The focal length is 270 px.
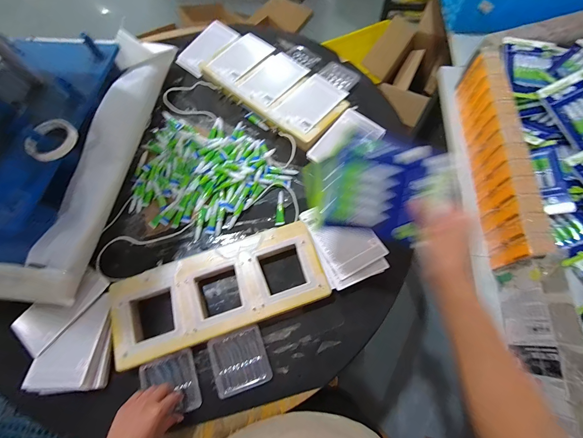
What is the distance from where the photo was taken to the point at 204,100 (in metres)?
0.78

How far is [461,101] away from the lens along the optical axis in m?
0.73

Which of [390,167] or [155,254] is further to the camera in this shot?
[155,254]

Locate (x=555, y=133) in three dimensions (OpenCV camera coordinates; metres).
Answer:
(0.591, -0.190, 0.619)

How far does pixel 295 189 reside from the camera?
66.5 cm

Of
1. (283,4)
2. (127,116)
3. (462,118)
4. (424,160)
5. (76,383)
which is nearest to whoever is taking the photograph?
(424,160)

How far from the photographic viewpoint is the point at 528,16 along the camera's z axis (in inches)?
32.28

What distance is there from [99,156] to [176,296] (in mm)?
373

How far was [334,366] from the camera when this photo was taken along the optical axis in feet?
1.71

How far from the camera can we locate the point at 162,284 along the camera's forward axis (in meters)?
0.56

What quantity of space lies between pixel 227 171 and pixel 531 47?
0.79m

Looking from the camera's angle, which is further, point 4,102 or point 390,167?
point 4,102

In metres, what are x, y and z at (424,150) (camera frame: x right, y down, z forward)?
(0.173, -0.089, 0.359)

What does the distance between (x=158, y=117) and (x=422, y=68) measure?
1336mm

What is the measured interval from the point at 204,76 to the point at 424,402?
152.0 centimetres

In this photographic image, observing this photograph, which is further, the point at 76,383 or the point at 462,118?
the point at 462,118

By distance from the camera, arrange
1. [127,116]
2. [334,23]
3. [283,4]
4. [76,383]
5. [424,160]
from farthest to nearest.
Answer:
[334,23] > [283,4] > [127,116] > [76,383] > [424,160]

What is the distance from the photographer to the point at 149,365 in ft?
1.68

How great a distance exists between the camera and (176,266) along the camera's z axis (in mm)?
567

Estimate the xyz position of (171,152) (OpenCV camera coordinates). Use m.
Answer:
(-0.302, -0.167, 0.683)

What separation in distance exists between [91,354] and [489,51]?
3.543 ft

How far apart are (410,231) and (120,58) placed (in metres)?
0.82

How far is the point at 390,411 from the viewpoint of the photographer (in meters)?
1.13
